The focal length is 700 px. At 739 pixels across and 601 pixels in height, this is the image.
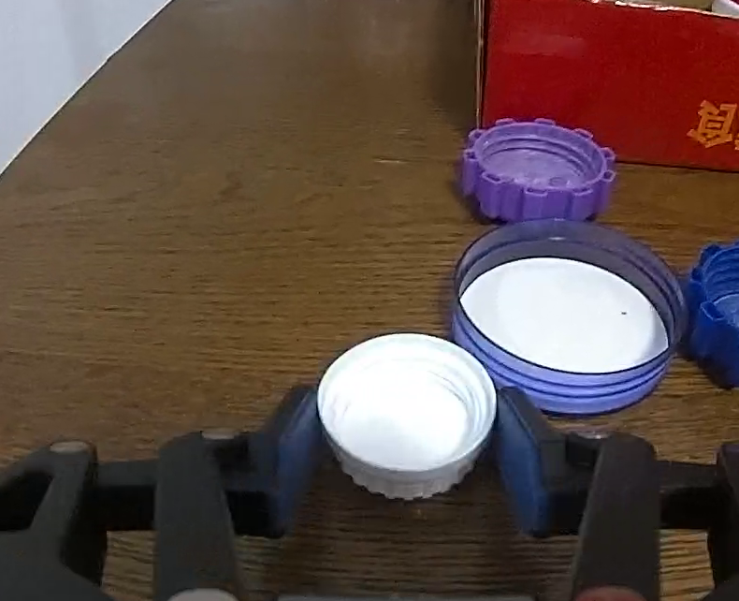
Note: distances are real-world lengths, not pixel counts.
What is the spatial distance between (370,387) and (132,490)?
68 millimetres

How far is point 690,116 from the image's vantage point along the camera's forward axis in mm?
247

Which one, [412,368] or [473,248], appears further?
[473,248]

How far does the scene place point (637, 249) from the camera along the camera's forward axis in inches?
7.99

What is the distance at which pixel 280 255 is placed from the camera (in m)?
0.230

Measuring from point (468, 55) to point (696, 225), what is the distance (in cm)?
16.9

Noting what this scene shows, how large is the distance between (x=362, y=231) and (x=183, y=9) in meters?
0.278

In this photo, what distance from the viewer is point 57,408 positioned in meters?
0.180

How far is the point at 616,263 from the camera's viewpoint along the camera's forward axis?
20.9cm

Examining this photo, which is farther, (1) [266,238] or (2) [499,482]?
(1) [266,238]

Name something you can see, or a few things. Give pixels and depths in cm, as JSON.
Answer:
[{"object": "wide lilac lid", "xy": [566, 329], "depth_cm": 19.6}, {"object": "small white ribbed cap", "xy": [407, 427], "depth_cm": 14.8}]

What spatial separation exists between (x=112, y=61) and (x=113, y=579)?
1.007ft

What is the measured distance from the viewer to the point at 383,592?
143mm

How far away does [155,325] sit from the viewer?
0.673 ft

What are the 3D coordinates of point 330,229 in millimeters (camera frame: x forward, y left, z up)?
(239, 13, 24)

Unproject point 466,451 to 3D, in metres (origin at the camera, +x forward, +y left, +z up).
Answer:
(0.141, -0.020, -0.031)

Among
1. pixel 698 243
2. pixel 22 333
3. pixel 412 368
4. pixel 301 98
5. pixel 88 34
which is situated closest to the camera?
pixel 412 368

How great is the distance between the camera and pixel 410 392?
0.508ft
